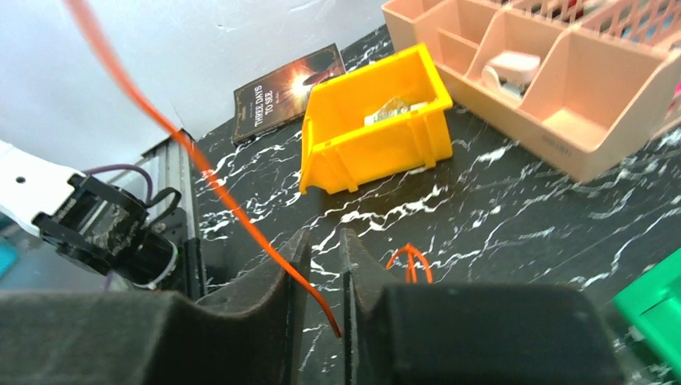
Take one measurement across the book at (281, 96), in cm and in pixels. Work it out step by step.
Actual span ≈ 21.2 cm
Edge pixels: (232, 121), (344, 65)
Span in pixels = √((344 - 232)² + (121 - 65)²) = 125 px
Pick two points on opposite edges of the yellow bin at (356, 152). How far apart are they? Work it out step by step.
Actual span ≈ 13.1 cm
Edge pixels: (347, 74), (387, 175)
Span in pixels = √((387 - 347)² + (175 - 74)²) = 109 px
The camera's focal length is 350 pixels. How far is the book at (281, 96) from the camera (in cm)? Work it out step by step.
Distance = focal length × actual span / span in pixels = 350 × 21.2 / 125 = 59.4 cm
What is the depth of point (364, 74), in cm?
40.8
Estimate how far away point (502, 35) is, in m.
0.36
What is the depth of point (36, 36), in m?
0.50
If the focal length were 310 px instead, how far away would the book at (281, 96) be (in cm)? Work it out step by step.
Distance = focal length × actual span / span in pixels = 310 × 21.2 / 125 = 52.6 cm
